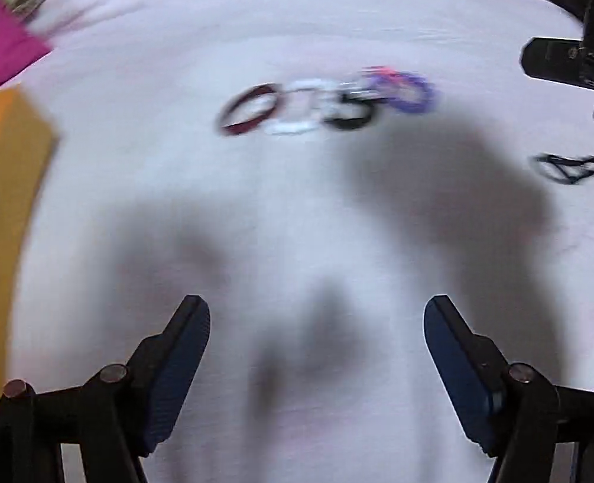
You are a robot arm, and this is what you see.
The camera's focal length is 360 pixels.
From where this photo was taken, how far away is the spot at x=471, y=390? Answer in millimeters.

The spot at x=471, y=390 sits about 76 mm away.

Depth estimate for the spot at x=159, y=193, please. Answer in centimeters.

I'd say 23.3 cm.

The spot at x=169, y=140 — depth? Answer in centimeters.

It's about 26.0 cm away.

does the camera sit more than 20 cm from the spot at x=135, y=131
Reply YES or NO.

YES

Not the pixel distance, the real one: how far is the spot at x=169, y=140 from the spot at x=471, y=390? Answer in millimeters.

257 mm or so.

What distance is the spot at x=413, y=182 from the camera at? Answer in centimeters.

It's roughly 22.8 cm from the lens.

